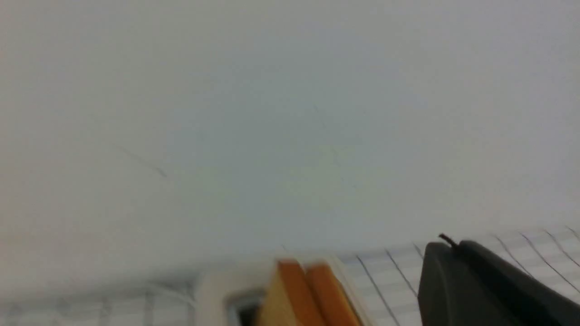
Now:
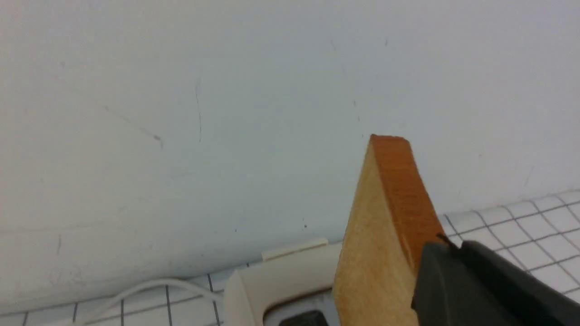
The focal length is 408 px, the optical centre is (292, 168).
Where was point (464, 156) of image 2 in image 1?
[417, 187]
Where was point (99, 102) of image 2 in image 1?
[103, 119]
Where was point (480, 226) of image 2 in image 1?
hidden
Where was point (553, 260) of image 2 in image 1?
hidden
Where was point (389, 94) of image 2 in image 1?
[350, 129]
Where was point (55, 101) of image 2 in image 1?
[67, 115]
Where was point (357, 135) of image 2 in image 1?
[321, 162]
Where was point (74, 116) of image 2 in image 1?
[81, 129]
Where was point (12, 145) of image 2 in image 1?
[26, 148]
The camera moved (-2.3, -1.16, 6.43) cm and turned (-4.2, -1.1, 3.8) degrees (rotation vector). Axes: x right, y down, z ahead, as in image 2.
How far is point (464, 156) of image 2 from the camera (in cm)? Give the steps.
Same point in image 1: (417, 187)
Lens distortion: small
Without the rotation = (417, 187) rotated by (4.2, 1.1, -3.8) degrees = (426, 148)
Shift in x = 426 - 464 = -38 px
Pixels from centre = 426 - 292 = 134 px
Depth = (focal length * move right - pixels from centre * move ahead) / shift = (408 * (-2.3) - 134 * 6.43) / (-38) = (-938.4 - 861.62) / (-38) = -1800.02 / (-38) = 47.4 cm
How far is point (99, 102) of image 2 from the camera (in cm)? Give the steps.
Same point in image 1: (103, 119)
Lens distortion: small
Without the rotation = (103, 119) rotated by (4.2, 1.1, -3.8) degrees = (107, 101)
Shift in x = 107 - 99 = 8 px, too small to triangulate
Estimated depth: about 30.7 cm
